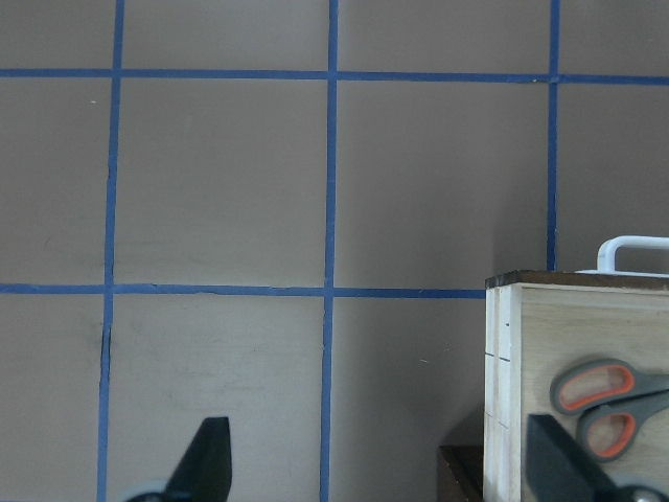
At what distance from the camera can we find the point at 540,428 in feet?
0.444

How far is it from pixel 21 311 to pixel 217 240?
0.231 m

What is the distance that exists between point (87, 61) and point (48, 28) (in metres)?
0.060

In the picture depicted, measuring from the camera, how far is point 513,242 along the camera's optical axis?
52.8cm

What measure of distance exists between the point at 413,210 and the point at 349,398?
21.6 cm

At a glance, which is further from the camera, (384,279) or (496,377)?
(384,279)

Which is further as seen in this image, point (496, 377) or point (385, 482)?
point (385, 482)

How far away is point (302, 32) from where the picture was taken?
1.777ft

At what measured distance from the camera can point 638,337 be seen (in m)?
0.409

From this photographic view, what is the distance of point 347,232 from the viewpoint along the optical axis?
1.742 ft

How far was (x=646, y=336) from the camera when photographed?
1.341 ft

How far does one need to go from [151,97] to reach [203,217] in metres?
0.147

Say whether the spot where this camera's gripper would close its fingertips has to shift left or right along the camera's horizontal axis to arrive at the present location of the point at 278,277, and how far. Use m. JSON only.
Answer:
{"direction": "left", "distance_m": 0.078}

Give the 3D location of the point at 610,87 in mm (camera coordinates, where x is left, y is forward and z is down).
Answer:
(-301, 534, -181)

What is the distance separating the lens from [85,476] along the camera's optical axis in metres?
0.523

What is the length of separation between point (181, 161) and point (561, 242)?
428mm

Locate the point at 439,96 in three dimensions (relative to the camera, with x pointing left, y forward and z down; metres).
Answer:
(-0.111, 0.536, -0.170)

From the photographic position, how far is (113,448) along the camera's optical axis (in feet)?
1.719

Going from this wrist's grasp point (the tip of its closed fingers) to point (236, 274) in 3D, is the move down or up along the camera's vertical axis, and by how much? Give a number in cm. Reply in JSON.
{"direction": "up", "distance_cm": 3.2}

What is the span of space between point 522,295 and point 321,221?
0.743 feet

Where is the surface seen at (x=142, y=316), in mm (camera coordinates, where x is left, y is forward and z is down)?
(215, 530, 72)

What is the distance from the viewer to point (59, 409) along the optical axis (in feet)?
1.727

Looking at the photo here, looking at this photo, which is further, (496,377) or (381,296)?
(381,296)

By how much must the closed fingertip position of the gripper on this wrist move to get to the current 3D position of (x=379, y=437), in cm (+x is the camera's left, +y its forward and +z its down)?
(-3.2, 36.1, 14.3)

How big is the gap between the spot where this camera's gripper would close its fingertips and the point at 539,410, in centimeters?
29.6
